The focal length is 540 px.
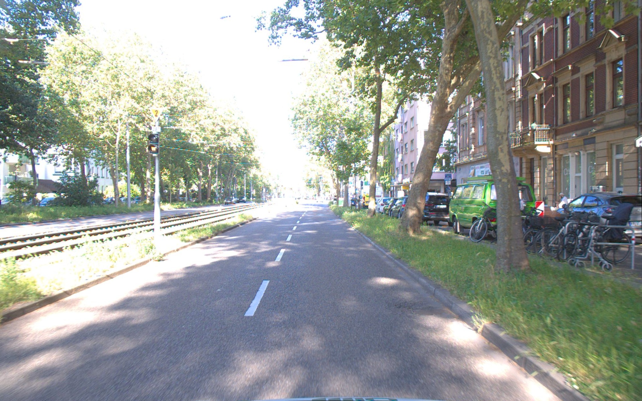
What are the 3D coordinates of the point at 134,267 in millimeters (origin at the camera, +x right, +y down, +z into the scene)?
(-3906, 1359, 10990)

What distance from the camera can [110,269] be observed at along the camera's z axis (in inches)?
401

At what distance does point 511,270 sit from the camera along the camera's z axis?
8.67 metres

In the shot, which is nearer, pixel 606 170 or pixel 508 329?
pixel 508 329

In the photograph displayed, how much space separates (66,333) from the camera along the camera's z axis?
235 inches

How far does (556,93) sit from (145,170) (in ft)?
189

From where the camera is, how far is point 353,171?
136ft

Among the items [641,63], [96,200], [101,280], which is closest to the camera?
[101,280]

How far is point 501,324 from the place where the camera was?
6.18 metres

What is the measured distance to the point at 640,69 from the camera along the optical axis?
72.6ft

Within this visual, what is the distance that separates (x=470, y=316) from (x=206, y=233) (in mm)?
14008

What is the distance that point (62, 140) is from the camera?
1785 inches

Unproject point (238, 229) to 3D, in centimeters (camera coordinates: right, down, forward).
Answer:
(-389, 136, 2402)

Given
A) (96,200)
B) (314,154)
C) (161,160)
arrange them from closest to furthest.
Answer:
(96,200) < (314,154) < (161,160)

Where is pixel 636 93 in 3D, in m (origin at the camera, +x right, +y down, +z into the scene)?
(12.92, -4.13, 22.48)

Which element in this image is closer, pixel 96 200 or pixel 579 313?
pixel 579 313

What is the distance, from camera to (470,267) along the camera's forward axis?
972 cm

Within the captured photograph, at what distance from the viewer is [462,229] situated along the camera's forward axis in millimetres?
20030

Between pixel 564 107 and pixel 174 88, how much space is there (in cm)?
4382

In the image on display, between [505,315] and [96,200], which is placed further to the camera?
[96,200]

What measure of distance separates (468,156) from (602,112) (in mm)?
21006

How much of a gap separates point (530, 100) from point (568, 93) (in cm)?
418

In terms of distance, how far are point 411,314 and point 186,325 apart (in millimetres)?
2927
